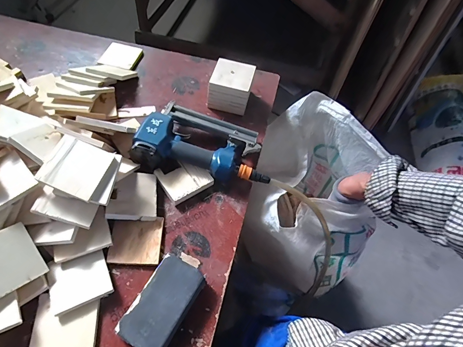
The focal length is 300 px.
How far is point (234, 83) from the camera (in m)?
0.646
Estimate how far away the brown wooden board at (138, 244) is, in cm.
51.8
